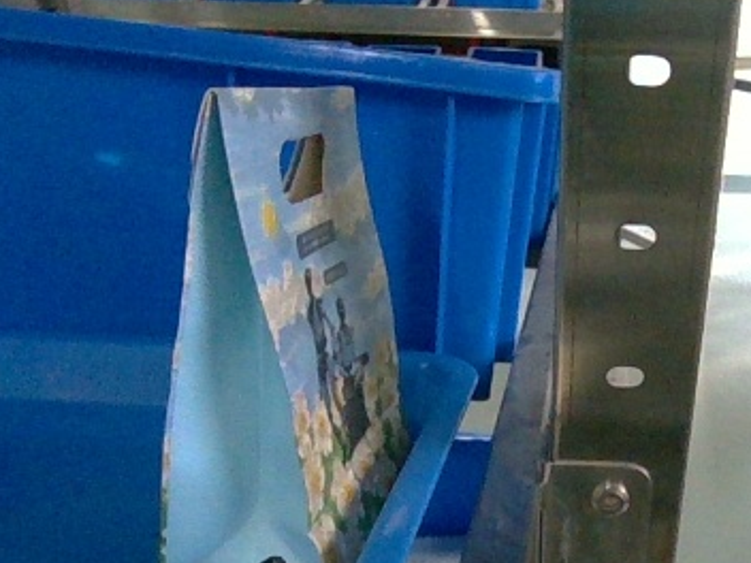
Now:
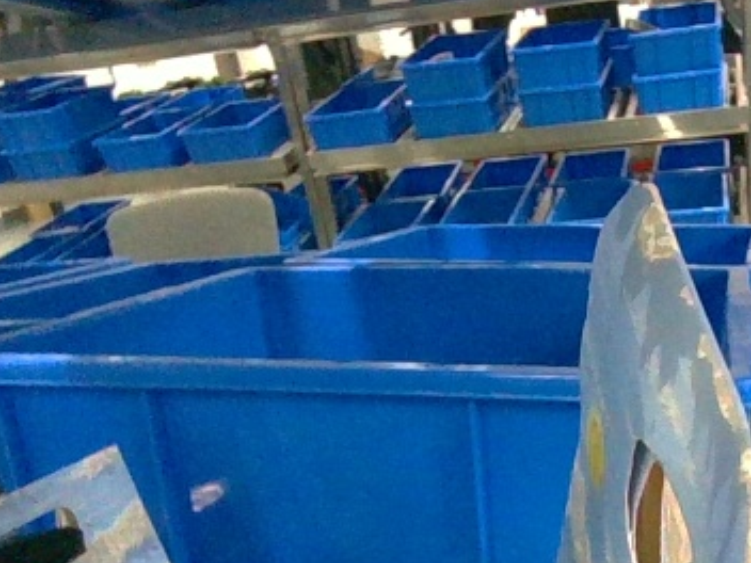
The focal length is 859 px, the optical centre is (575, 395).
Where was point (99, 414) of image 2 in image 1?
out of view
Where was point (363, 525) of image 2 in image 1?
[89, 226]
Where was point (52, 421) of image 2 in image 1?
out of view
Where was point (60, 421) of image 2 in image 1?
out of view
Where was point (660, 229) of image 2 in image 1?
moved
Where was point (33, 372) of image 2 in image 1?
out of view
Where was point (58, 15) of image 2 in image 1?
out of view
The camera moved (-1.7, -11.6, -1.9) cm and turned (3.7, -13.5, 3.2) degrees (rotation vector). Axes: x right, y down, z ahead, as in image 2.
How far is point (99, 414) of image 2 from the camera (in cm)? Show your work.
Same point in image 1: out of view, so can't triangulate
Depth ≈ 49.0 cm
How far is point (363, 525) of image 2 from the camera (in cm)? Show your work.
Same point in image 1: (89, 226)
Lens distortion: small
With the camera's turn undone = (89, 226) rotated by (-3.7, 13.5, -3.2) degrees = (326, 316)
Disparity in y = 316 − 525 = -209 px
Pixels from centre = 316 − 395 = -79 px
Depth = (focal length × move down − pixels from centre × move ahead) ÷ disparity = (859 × (-11.6) − (-79) × (-1.9)) ÷ (-209) = (-9964.4 − 150.1) ÷ (-209) = -10114.5 ÷ (-209) = 48.4 cm
